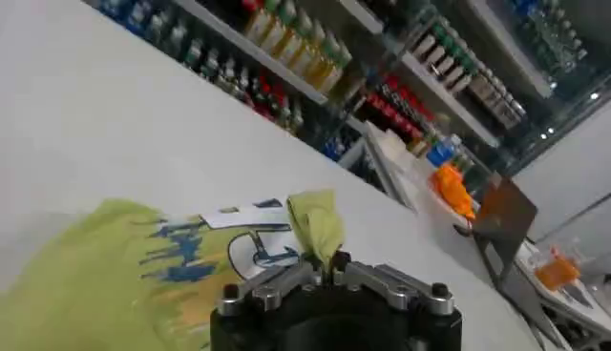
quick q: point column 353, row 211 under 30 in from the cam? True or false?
True
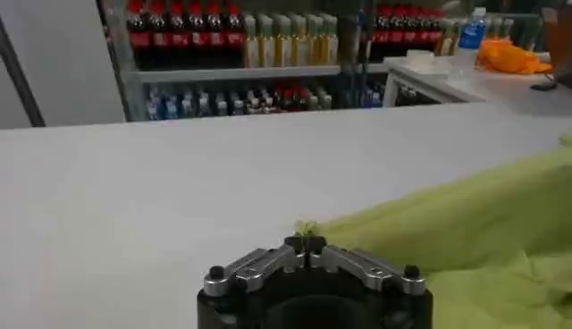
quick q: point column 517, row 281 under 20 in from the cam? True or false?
True
